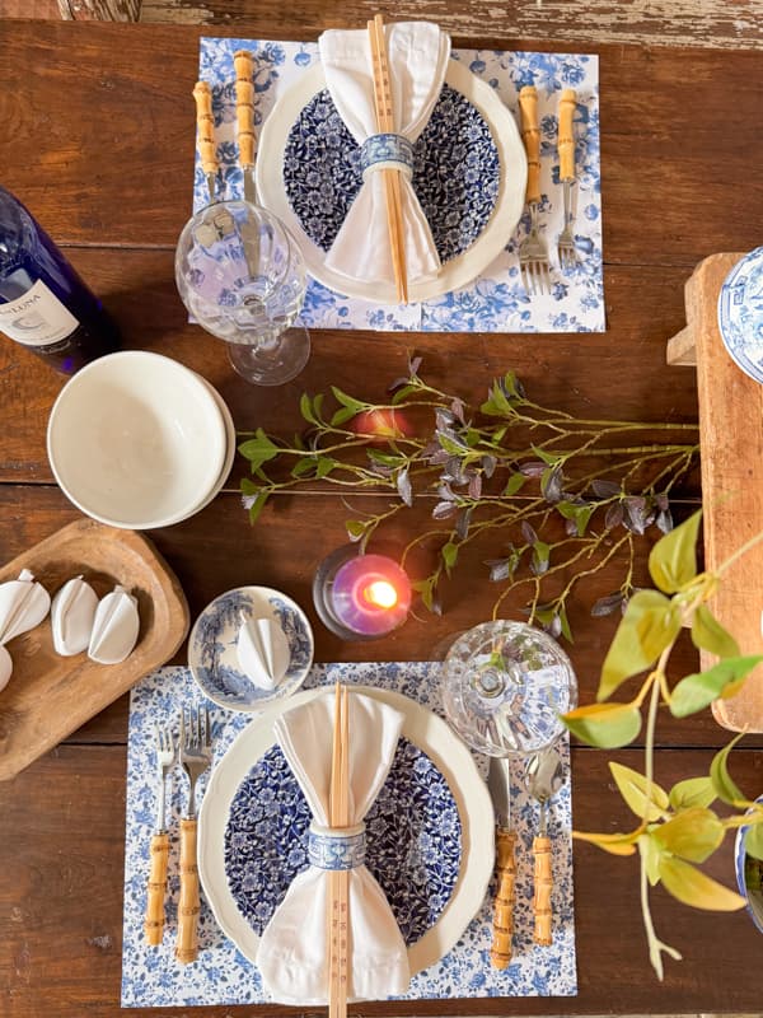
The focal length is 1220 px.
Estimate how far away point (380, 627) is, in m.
1.085
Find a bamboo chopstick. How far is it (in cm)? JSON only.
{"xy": [388, 174], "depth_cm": 108.2}
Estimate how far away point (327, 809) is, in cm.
104.0
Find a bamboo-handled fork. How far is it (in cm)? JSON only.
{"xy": [188, 823], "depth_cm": 107.1}
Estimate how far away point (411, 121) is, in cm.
109.1
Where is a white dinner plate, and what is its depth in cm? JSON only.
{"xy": [417, 739], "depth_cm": 108.7}
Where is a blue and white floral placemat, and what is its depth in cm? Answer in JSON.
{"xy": [229, 963], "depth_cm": 107.7}
